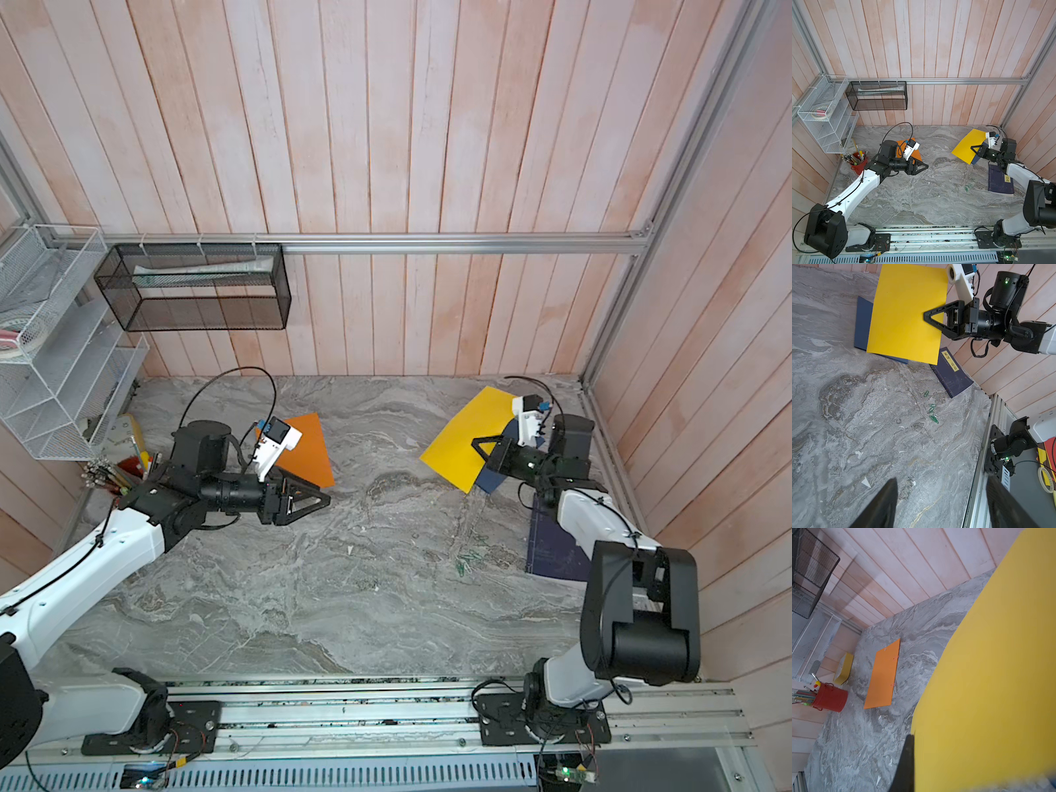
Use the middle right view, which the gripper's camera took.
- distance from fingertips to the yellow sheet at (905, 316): 0.305 meters.
